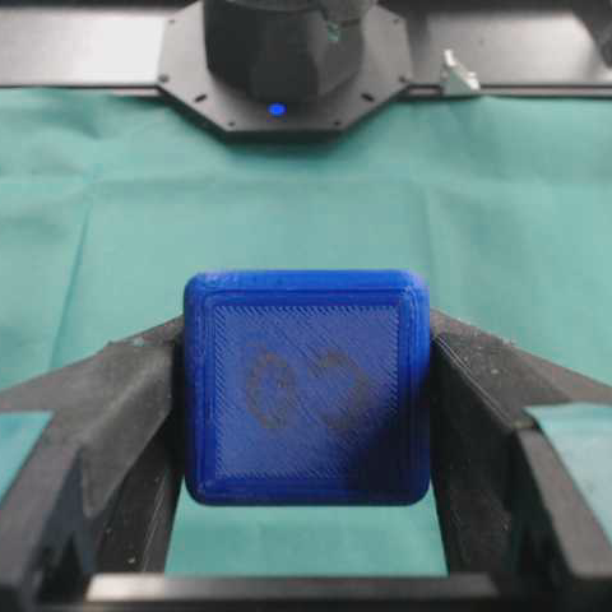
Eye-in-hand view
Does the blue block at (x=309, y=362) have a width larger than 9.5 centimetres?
No
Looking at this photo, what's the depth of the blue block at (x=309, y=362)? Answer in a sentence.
The blue block at (x=309, y=362) has a depth from the camera of 14 centimetres.
